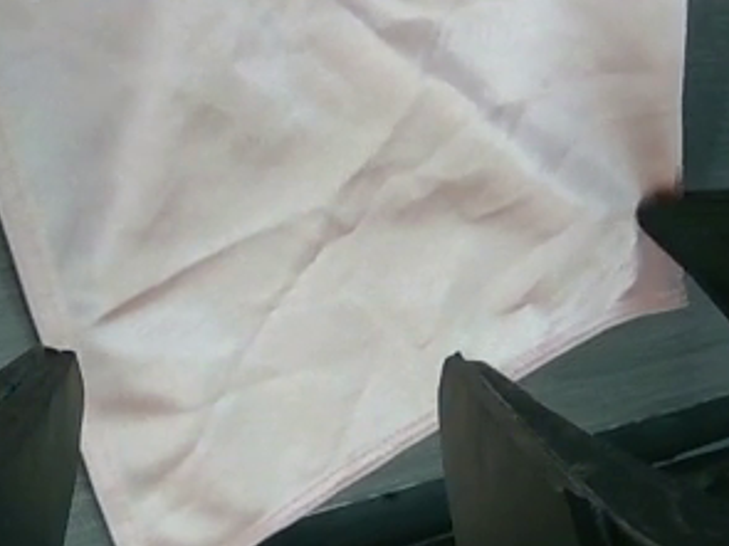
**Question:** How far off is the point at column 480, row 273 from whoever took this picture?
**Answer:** Roughly 345 mm from the viewpoint.

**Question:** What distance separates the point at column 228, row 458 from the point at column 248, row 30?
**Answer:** Around 132 mm.

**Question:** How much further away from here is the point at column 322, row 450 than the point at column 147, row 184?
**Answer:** The point at column 322, row 450 sits 79 mm further back.

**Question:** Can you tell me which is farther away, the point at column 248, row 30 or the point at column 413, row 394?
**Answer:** It's the point at column 413, row 394.

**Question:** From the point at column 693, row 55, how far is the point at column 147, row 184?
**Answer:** About 230 mm, straight-line.

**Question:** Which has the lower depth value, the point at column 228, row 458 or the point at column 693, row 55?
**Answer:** the point at column 228, row 458

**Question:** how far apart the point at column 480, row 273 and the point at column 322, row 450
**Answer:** My estimate is 83 mm.

